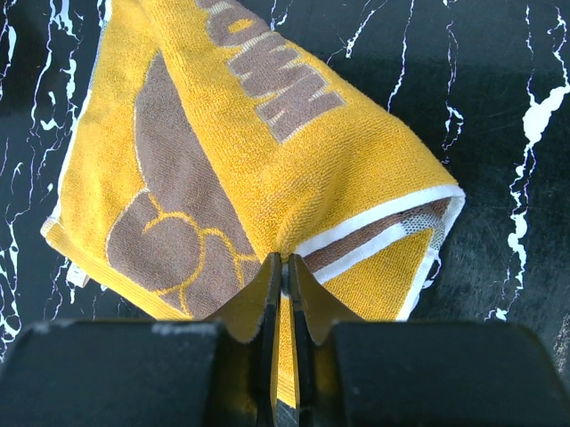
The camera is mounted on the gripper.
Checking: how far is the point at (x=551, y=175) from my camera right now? 0.163 m.
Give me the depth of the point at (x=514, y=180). 0.168 m.
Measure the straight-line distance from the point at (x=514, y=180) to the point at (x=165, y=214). 0.196 m.
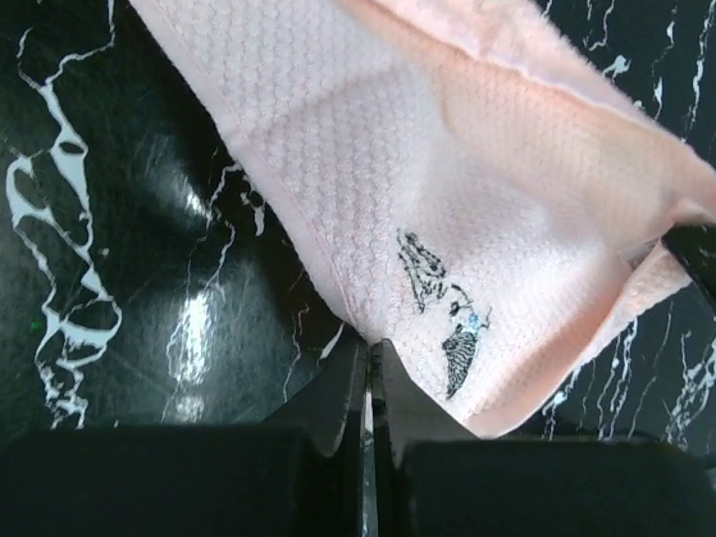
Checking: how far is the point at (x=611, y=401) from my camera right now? 0.359 m.
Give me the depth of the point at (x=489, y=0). 0.215 m.
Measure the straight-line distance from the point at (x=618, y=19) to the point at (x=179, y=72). 0.239 m.
